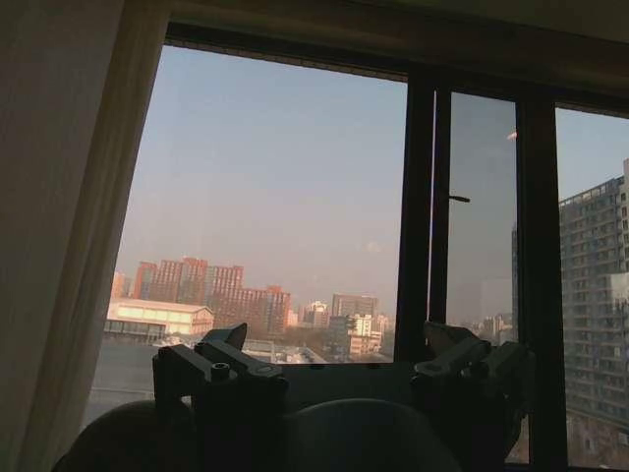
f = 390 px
Which of the two, pixel 154,276 or pixel 570,206, is further from the camera?

pixel 570,206

Which of the two, pixel 519,113 or pixel 183,335, is further from the camera?

pixel 519,113

Compute the depth of pixel 188,101 in camera coordinates. Measure in centimeters. Number only.

127

depth from camera for pixel 428,115
Measure in centimeters. Number only.

136

